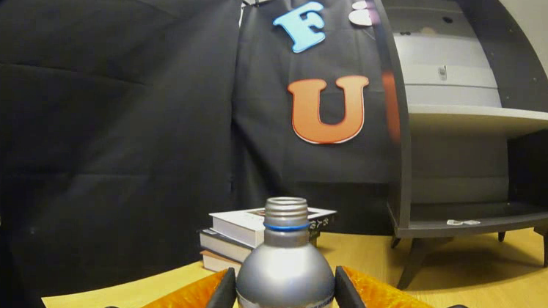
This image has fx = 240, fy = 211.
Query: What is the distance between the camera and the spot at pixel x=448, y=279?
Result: 26.5 cm
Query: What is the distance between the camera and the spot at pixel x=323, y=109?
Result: 83.0 cm
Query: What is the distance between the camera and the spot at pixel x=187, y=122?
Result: 82.5 cm
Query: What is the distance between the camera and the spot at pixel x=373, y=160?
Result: 71.9 cm
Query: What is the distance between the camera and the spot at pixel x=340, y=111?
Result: 80.1 cm
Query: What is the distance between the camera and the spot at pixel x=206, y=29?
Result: 87.5 cm
